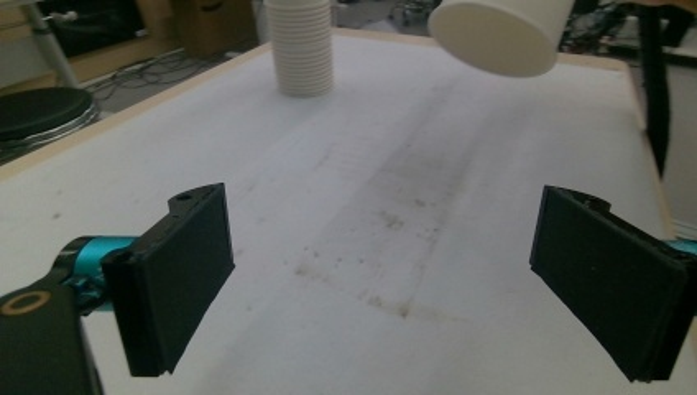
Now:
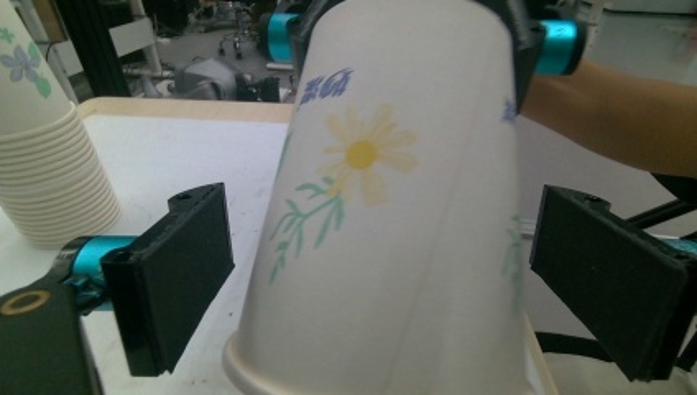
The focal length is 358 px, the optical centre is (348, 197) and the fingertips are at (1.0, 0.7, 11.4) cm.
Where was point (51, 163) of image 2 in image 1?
[307, 32]
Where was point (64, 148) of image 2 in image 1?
[316, 24]
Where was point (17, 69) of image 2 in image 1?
out of view
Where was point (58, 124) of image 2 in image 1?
[316, 6]
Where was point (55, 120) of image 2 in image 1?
[315, 3]
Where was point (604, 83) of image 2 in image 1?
out of view
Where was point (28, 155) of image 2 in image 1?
[299, 23]
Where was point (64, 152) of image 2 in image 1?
[316, 26]
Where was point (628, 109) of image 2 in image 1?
out of view
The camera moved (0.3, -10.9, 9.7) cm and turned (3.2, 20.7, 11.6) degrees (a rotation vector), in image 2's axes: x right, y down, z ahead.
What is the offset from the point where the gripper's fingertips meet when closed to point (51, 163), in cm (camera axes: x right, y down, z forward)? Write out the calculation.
Same point in image 1: (307, 32)
Lens distortion: small
Without the rotation = (307, 32) rotated by (-3.2, -20.7, -11.6) degrees = (131, 62)
Parallax in y = 62 - 163 = -101 px
Pixels from centre = 62 - 197 = -135 px
Depth = (focal length · move down - pixels from centre · move ahead) / parallax = (358 · (-10.9) - (-135) · 9.7) / (-101) = (-3902.2 - (-1309.5)) / (-101) = -2592.7 / (-101) = 25.7 cm
Right of the camera ≈ -21.6 cm
Down from the camera ≈ -2.5 cm
From the fingertips = (right, down, depth) - fingertips = (-21.6, -2.5, 25.7) - (1.0, 0.7, 11.4) = (-22.6, -3.2, 14.3) cm
Between the fingers? no
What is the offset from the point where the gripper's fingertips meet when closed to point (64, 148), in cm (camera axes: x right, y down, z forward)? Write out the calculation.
Same point in image 1: (316, 24)
Lens distortion: small
Without the rotation = (316, 24) rotated by (-3.2, -20.7, -11.6) degrees = (141, 53)
Parallax in y = 53 - 148 = -95 px
Pixels from centre = 53 - 197 = -144 px
Depth = (focal length · move down - pixels from centre · move ahead) / parallax = (358 · (-10.9) - (-144) · 9.7) / (-95) = (-3902.2 - (-1396.8)) / (-95) = -2505.4 / (-95) = 26.4 cm
Right of the camera ≈ -21.2 cm
Down from the camera ≈ -3.6 cm
From the fingertips = (right, down, depth) - fingertips = (-21.2, -3.6, 26.4) - (1.0, 0.7, 11.4) = (-22.2, -4.3, 15.0) cm
Between the fingers? no
